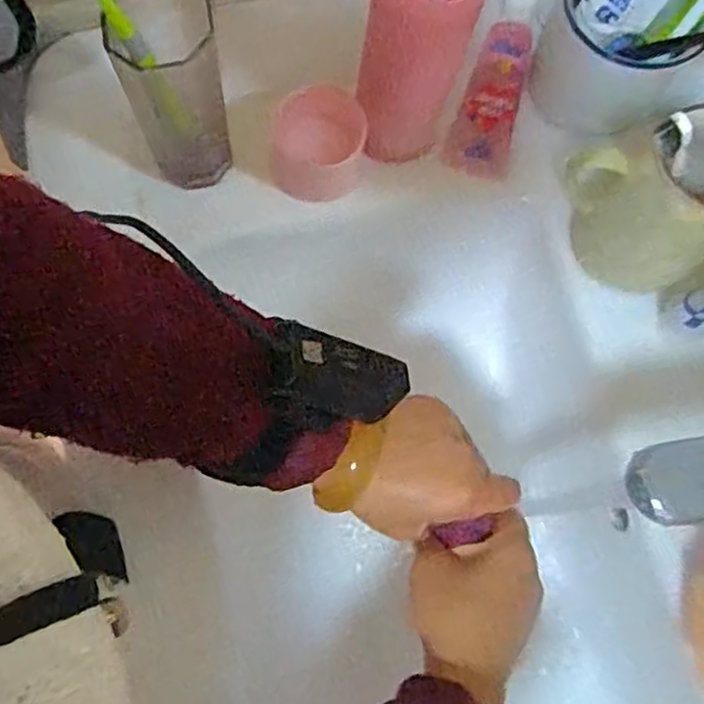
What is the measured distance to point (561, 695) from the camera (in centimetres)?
52.5

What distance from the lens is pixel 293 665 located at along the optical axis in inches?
18.56

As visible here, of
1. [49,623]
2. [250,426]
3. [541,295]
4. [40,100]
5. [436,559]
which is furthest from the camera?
[541,295]

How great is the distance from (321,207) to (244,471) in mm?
218

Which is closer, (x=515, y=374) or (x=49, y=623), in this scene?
(x=49, y=623)

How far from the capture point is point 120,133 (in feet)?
1.621

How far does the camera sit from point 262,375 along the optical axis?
1.104 ft

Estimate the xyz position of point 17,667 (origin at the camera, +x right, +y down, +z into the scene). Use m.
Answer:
(-0.103, 0.097, 0.213)

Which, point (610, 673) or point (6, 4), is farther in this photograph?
point (610, 673)

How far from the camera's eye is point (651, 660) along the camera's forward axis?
0.509 m

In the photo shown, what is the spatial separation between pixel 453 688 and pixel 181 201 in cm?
35.3

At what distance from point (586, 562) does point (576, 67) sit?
0.362m

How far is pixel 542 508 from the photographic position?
57.8cm

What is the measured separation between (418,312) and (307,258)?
0.340ft

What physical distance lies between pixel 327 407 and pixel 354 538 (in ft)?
0.789

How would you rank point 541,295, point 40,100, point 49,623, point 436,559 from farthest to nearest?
point 541,295, point 40,100, point 436,559, point 49,623

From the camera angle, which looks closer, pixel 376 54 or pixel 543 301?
pixel 376 54

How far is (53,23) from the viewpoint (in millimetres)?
492

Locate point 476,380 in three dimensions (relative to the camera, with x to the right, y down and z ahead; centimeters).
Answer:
(10.0, 2.3, 59.5)

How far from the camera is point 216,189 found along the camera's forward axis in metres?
0.501

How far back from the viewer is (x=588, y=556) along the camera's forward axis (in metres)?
0.556

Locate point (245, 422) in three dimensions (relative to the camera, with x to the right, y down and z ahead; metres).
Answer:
(-0.053, 0.035, 0.348)

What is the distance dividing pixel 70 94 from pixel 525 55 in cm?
32.4
